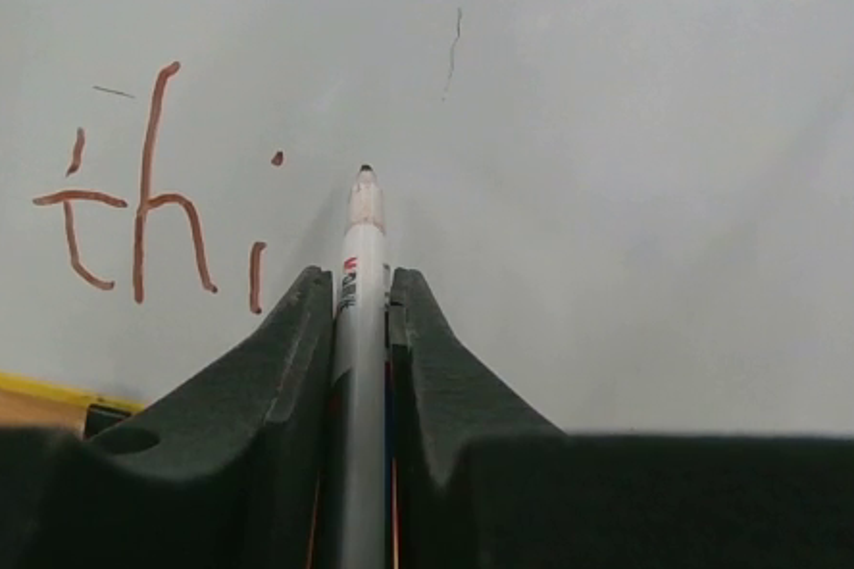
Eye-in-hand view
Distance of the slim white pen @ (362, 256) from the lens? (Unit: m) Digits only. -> 0.150
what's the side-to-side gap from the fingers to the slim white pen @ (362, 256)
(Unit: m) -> 0.001 to the left
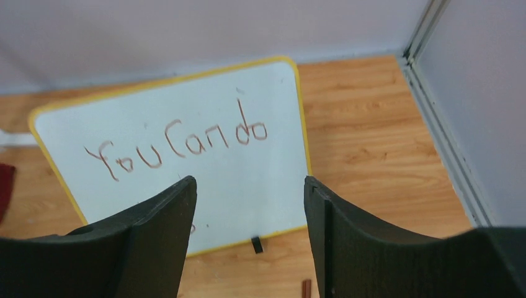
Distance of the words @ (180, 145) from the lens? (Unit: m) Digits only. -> 0.365
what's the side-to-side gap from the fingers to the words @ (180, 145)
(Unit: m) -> 0.104 to the left
